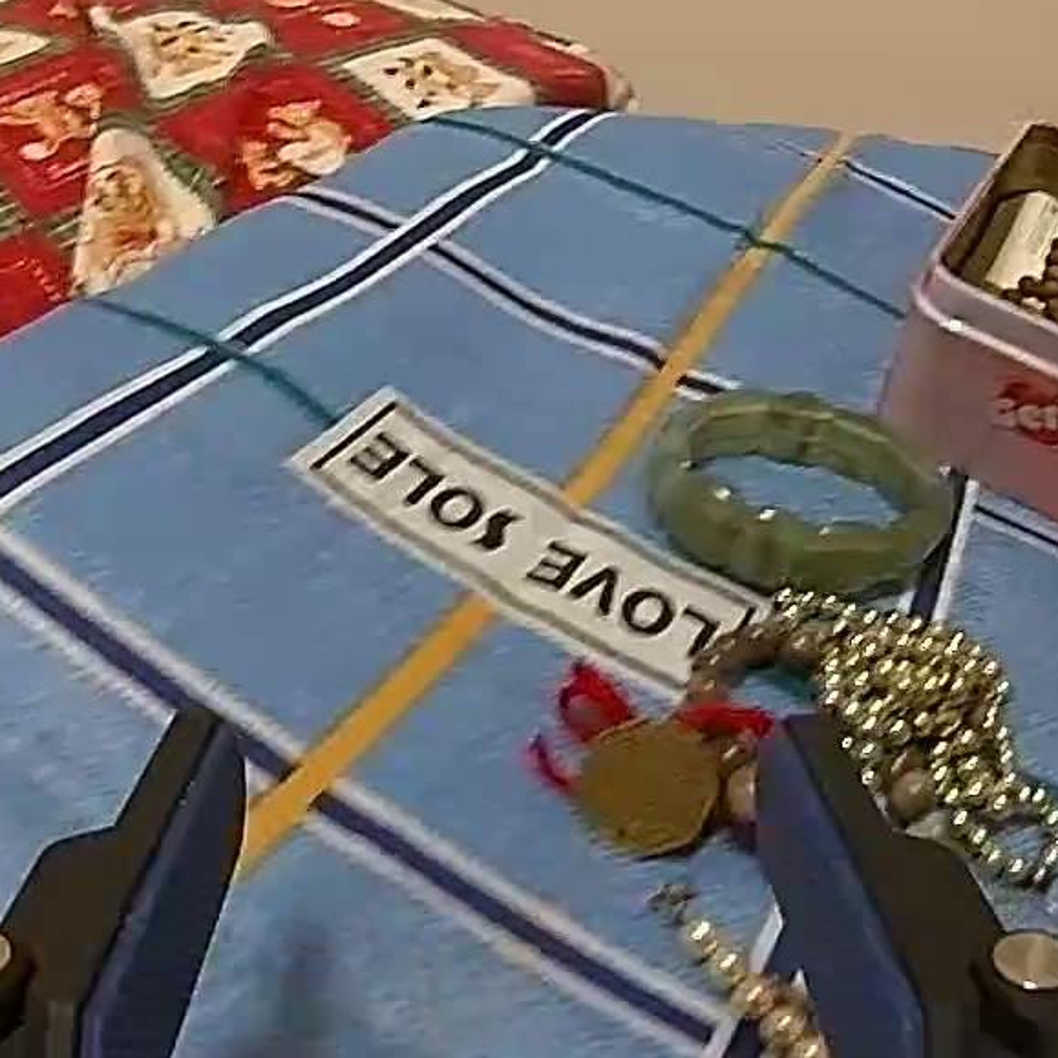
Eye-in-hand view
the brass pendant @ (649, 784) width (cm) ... 2.3
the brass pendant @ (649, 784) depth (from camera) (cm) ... 17.2
